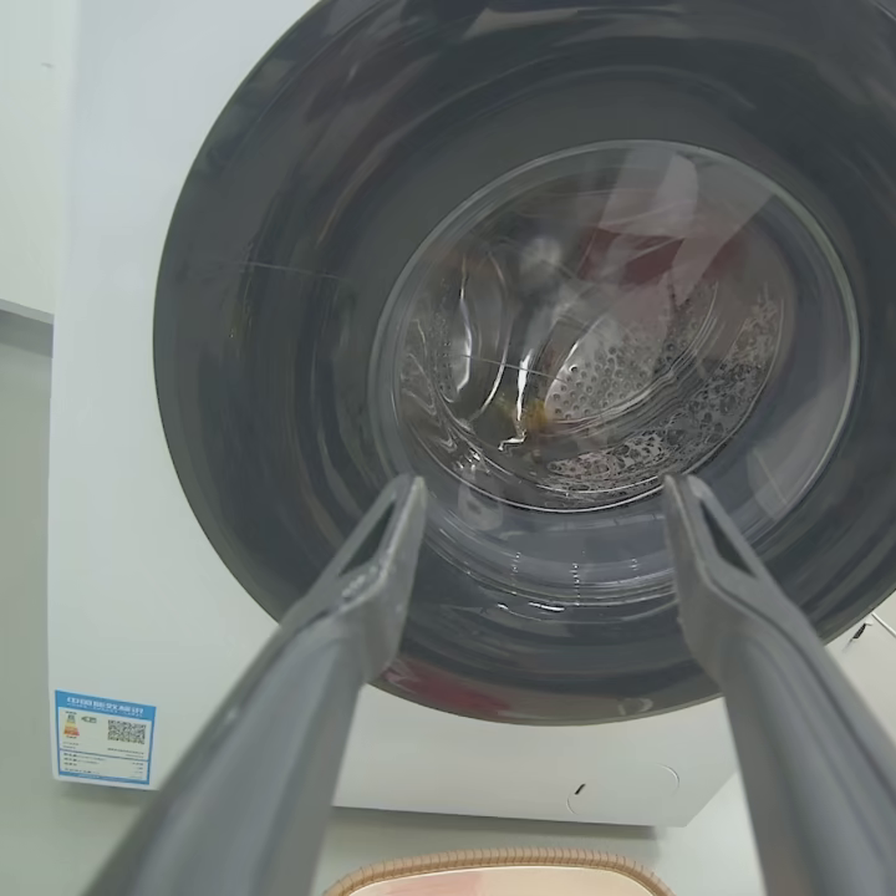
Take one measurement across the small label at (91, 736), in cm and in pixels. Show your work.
Real size ≈ 6.7 cm
Opposite edges: (56, 733), (152, 743)
Size in the image = √((152 − 56)² + (743 − 733)²) = 97 px
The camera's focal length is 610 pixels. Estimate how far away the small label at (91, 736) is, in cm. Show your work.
Depth = focal length × real size ÷ size in the image = 610 × 6.7 ÷ 97 = 42.1 cm
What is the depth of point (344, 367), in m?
0.33
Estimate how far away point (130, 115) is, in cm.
25.7
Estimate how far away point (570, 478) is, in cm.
43.1
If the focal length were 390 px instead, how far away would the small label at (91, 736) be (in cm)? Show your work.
Depth = focal length × real size ÷ size in the image = 390 × 6.7 ÷ 97 = 26.9 cm
